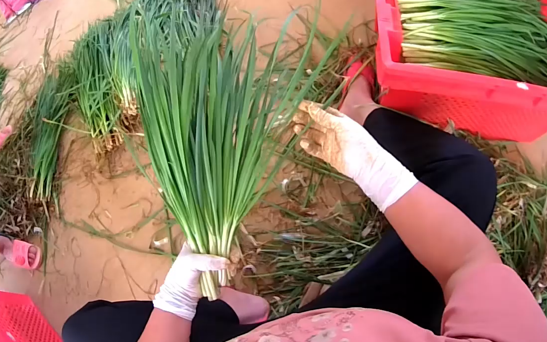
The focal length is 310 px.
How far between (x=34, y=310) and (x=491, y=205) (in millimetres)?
1221

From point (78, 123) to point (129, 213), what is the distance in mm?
389

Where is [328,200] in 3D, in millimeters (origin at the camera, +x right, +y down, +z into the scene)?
(135, 73, 739)

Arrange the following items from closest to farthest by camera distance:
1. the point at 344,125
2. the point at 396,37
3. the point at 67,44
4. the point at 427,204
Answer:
the point at 427,204, the point at 344,125, the point at 396,37, the point at 67,44

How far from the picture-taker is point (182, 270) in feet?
1.358

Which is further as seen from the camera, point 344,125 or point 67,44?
point 67,44

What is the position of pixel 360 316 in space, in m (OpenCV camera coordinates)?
(0.094, 0.158, 0.292)

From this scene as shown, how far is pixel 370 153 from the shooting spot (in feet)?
1.300

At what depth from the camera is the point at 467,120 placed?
641mm

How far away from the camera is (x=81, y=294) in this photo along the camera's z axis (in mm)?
743

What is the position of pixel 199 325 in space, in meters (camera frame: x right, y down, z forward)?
(-0.187, 0.424, 0.733)

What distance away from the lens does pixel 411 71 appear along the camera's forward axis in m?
0.504

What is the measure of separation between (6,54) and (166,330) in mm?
1725

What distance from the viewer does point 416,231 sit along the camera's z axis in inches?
14.40

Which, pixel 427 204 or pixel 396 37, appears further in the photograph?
pixel 396 37

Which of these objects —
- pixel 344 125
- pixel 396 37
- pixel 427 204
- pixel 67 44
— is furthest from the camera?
pixel 67 44

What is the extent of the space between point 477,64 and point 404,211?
404mm

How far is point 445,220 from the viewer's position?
34.1 cm

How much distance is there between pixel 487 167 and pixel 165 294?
532mm

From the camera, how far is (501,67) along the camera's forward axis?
514 millimetres

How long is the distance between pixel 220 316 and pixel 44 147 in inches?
31.14

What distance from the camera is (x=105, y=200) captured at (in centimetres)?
81.8
